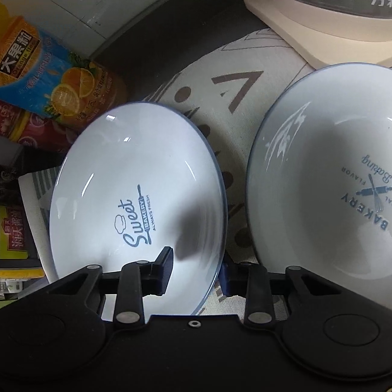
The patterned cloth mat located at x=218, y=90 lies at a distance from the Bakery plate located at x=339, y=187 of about 121 mm.
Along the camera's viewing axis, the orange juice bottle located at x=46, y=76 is 140 mm out.
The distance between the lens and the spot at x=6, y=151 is 226 mm.
